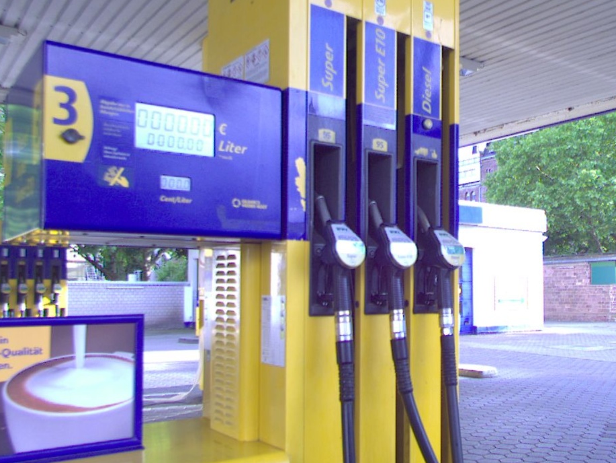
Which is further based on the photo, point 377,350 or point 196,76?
point 377,350

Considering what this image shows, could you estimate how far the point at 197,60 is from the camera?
137cm

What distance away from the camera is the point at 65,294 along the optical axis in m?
7.99

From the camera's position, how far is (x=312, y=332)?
68.0 feet

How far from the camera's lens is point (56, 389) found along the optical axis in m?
8.25

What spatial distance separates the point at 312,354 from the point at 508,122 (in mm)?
6704

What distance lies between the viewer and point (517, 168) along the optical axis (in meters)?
38.1

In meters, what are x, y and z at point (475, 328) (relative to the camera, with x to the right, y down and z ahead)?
(5.86, 3.27, 22.74)

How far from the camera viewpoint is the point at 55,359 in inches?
328

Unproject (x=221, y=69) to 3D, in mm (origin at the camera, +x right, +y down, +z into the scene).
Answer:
(-190, -352, 1588)

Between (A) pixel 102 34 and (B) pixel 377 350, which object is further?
(B) pixel 377 350

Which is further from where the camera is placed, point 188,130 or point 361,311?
point 361,311

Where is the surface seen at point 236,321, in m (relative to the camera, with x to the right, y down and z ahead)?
(-0.87, 1.10, 8.68)

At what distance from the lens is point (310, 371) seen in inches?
469

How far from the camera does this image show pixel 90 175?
144 cm

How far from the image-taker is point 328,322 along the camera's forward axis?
67.8ft

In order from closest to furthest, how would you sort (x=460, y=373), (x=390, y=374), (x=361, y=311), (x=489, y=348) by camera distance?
1. (x=390, y=374)
2. (x=460, y=373)
3. (x=489, y=348)
4. (x=361, y=311)

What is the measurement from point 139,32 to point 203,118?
239 millimetres

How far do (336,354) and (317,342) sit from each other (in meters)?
3.91

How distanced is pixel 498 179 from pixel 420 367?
37715mm

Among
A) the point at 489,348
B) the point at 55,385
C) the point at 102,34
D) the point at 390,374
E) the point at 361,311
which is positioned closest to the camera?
the point at 102,34

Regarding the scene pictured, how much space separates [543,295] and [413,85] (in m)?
24.3

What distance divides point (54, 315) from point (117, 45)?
7717 mm
